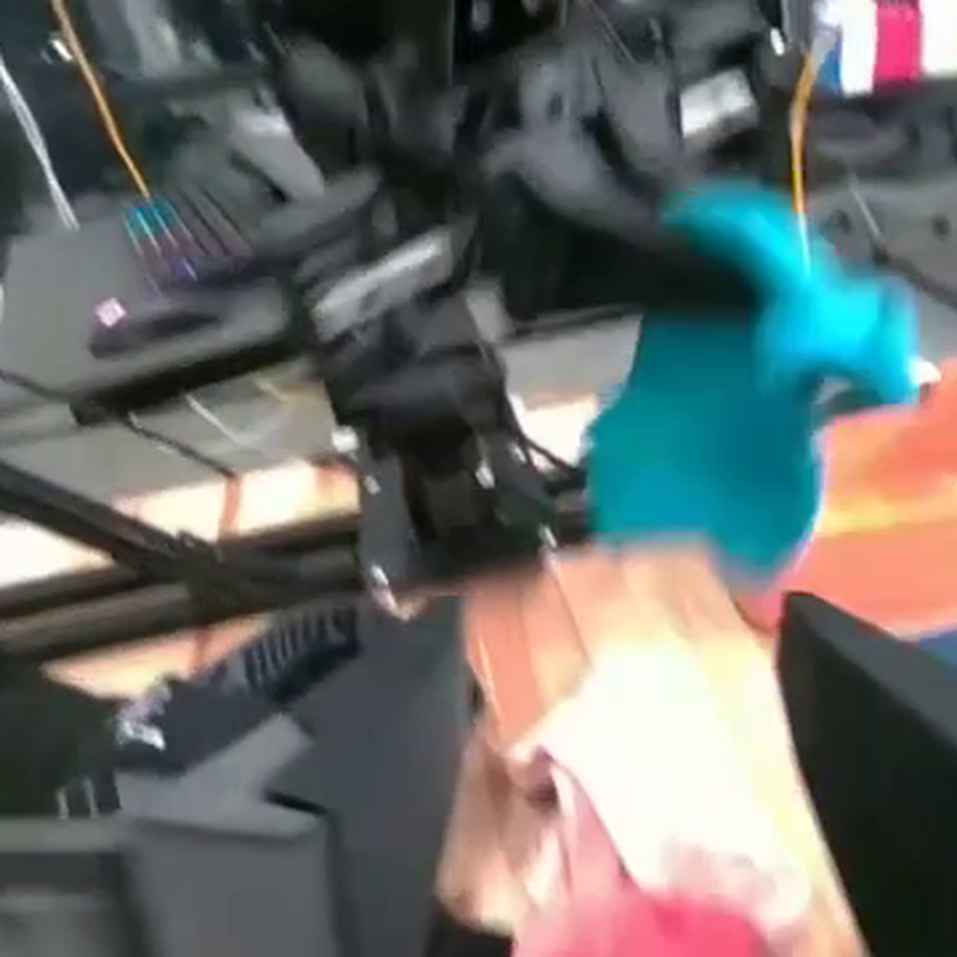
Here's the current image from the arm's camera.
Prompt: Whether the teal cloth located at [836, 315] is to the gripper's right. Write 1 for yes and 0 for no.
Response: 1

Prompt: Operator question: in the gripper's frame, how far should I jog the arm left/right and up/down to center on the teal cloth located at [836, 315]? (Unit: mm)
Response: right by 56; up by 21

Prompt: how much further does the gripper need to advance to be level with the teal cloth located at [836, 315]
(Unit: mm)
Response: 107

